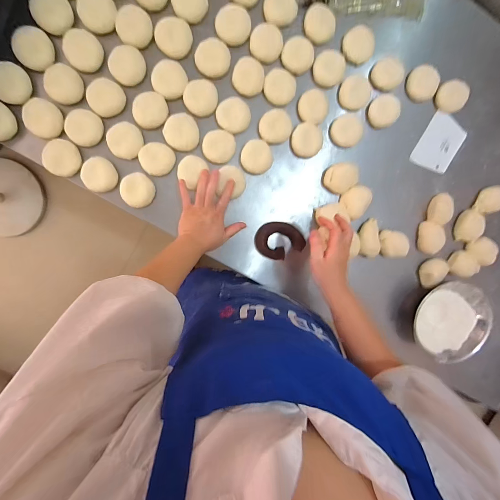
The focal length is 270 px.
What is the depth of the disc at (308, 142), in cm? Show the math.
Edges: (305, 122), (305, 158)
True size ≈ 7.9 cm
Size in the image = 158 − 122 = 36 px
Depth = focal length × true size ÷ size in the image = 270 × 7.9 ÷ 36 = 59.2 cm
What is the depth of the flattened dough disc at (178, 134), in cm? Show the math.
Edges: (181, 112), (181, 152)
True size ≈ 8.1 cm
Size in the image = 152 − 112 = 40 px
Depth = focal length × true size ÷ size in the image = 270 × 8.1 ÷ 40 = 54.7 cm
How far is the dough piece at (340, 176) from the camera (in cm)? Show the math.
Edges: (322, 178), (359, 178)
True size ≈ 8.2 cm
Size in the image = 359 − 322 = 37 px
Depth = focal length × true size ÷ size in the image = 270 × 8.2 ÷ 37 = 59.8 cm
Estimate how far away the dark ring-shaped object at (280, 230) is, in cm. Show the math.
Edges: (254, 242), (306, 242)
True size ≈ 11.7 cm
Size in the image = 306 − 254 = 52 px
Depth = focal length × true size ÷ size in the image = 270 × 11.7 ÷ 52 = 60.8 cm
